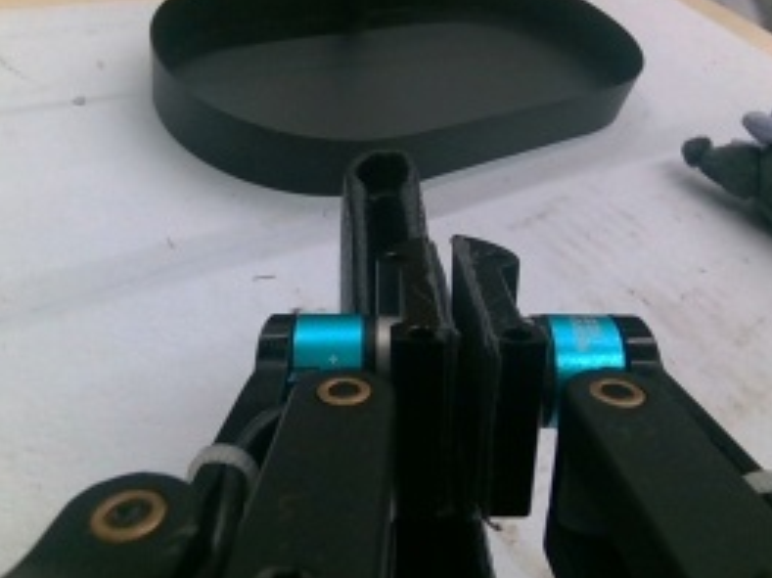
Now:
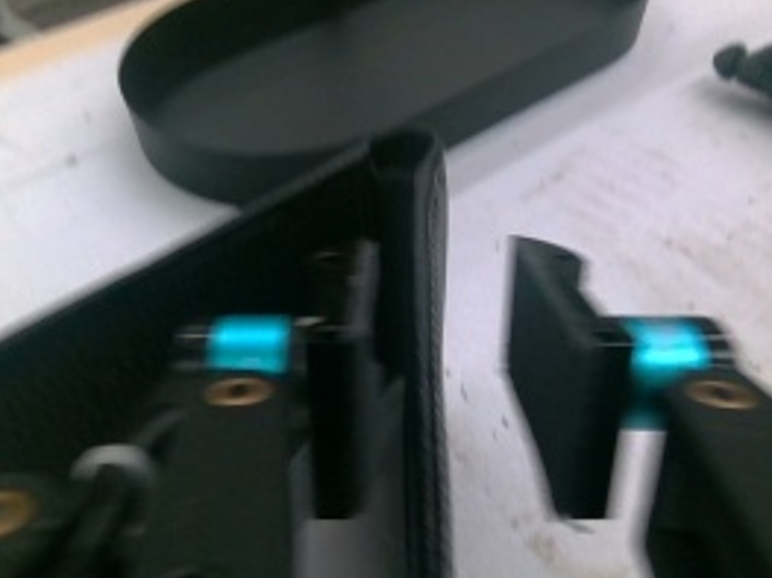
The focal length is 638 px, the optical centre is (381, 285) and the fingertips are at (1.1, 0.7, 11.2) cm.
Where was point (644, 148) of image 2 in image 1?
[617, 208]
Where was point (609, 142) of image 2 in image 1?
[588, 196]
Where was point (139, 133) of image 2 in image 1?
[155, 90]
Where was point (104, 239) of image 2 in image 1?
[108, 181]
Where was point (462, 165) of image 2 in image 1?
[458, 188]
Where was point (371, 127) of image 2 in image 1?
[383, 135]
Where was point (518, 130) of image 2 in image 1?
[509, 169]
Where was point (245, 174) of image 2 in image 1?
[261, 149]
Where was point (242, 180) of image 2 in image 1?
[256, 154]
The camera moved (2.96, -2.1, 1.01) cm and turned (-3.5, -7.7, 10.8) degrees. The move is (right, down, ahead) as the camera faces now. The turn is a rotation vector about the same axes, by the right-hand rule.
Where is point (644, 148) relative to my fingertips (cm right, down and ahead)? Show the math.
In image 1: (617, 208)
Lens distortion: small
Without the rotation = (617, 208) rotated by (3.5, 7.7, -10.8) degrees = (699, 108)
Parallax in x = 699 − 644 = 55 px
Pixels from centre = 699 − 381 = 318 px
Depth = (focal length × move right − pixels from centre × move ahead) ÷ parallax = (638 × 2.96 − 318 × 1.01) ÷ 55 = (1888.48 − 321.18) ÷ 55 = 1567.3 ÷ 55 = 28.5 cm
Right of the camera = (x − centre x) × depth ÷ focal length = (644 − 381) × 28.5 ÷ 638 = 11.7 cm
Down from the camera = (y − centre y) × depth ÷ focal length = (148 − 285) × 28.5 ÷ 638 = -6.1 cm
From the fingertips = (right, down, depth) − fingertips = (11.7, -6.1, 28.5) − (1.1, 0.7, 11.2) = (10.6, -6.8, 17.3) cm
Between the fingers? no
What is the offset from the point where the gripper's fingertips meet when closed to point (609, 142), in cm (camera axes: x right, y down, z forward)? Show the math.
In image 1: (588, 196)
Lens distortion: small
Without the rotation = (588, 196) rotated by (3.5, 7.7, -10.8) degrees = (665, 102)
Parallax in x = 665 − 609 = 56 px
Pixels from centre = 665 − 381 = 284 px
Depth = (focal length × move right − pixels from centre × move ahead) ÷ parallax = (638 × 2.96 − 284 × 1.01) ÷ 56 = (1888.48 − 286.84) ÷ 56 = 1601.64 ÷ 56 = 28.6 cm
Right of the camera = (x − centre x) × depth ÷ focal length = (609 − 381) × 28.6 ÷ 638 = 10.2 cm
Down from the camera = (y − centre y) × depth ÷ focal length = (142 − 285) × 28.6 ÷ 638 = -6.4 cm
From the fingertips = (right, down, depth) − fingertips = (10.2, -6.4, 28.6) − (1.1, 0.7, 11.2) = (9.1, -7.1, 17.4) cm
Between the fingers? no
